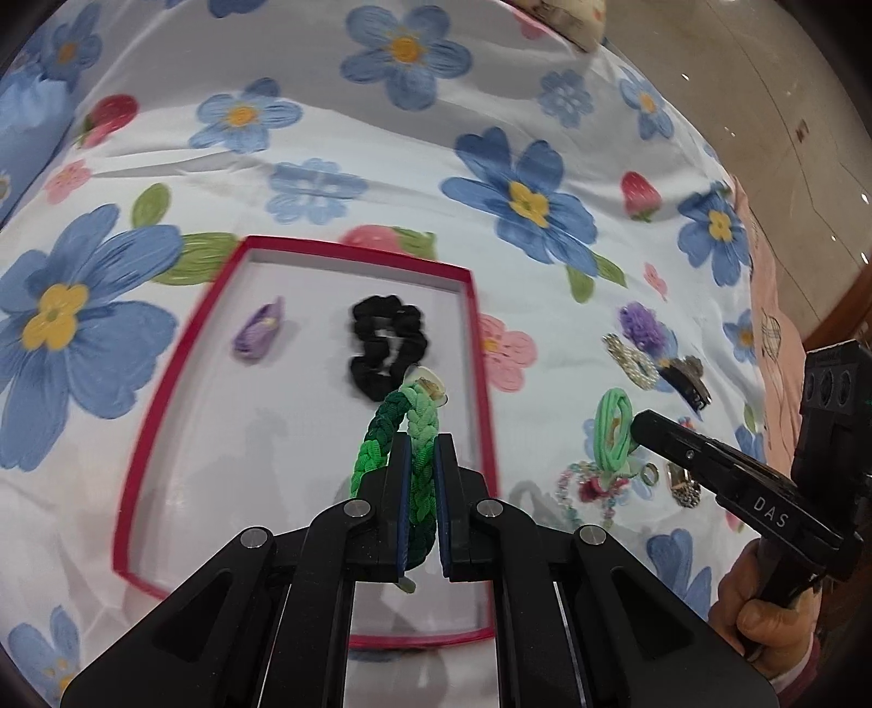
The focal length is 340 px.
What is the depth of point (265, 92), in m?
0.304
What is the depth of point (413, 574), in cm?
16.7
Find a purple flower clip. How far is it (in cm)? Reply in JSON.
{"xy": [252, 342], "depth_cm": 21.0}
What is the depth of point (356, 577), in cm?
6.5
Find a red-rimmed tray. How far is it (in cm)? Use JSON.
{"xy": [228, 433], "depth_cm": 18.6}
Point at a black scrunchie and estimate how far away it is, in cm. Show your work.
Position in the image: (404, 318)
Endpoints: (363, 347), (426, 350)
Span in the image = sqrt((426 - 363)^2 + (350 - 347)^2) = 63 px
Actual span ≈ 4.7 cm
Depth = focal length * actual span / span in the image = 340 * 4.7 / 63 = 25.4 cm
